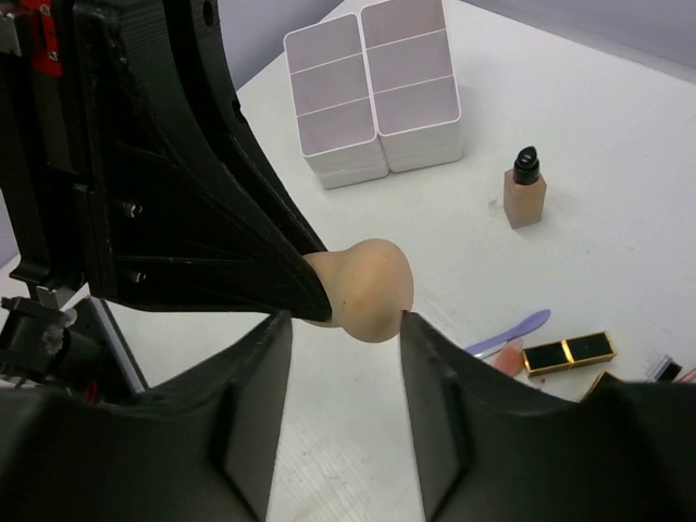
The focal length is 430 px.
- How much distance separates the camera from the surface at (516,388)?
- approx. 7.8 centimeters
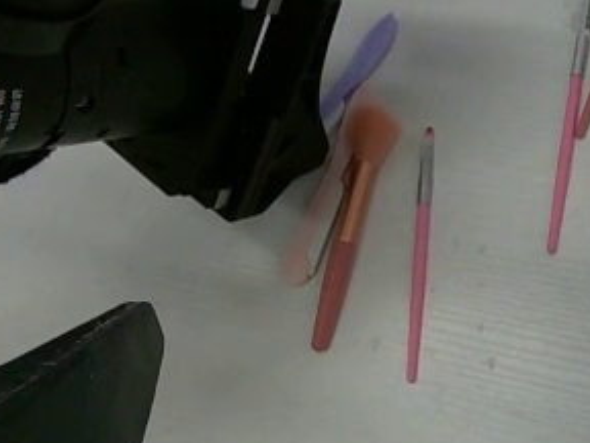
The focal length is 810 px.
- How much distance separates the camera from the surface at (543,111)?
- approx. 36.4 centimeters
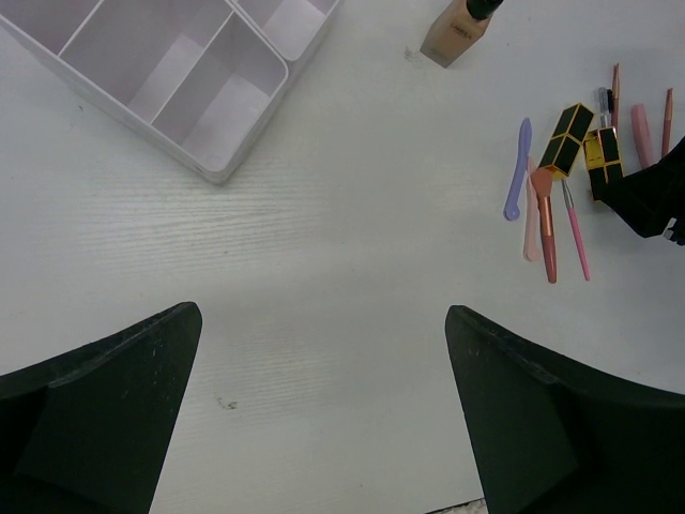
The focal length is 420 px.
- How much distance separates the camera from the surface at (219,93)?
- approx. 34.7 centimeters
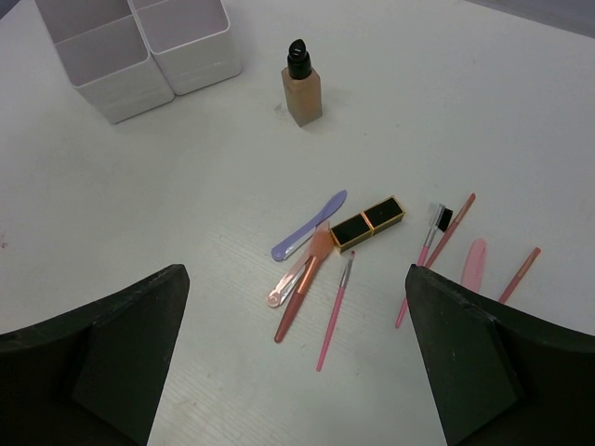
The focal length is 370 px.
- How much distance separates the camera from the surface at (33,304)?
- approx. 38.6 centimeters
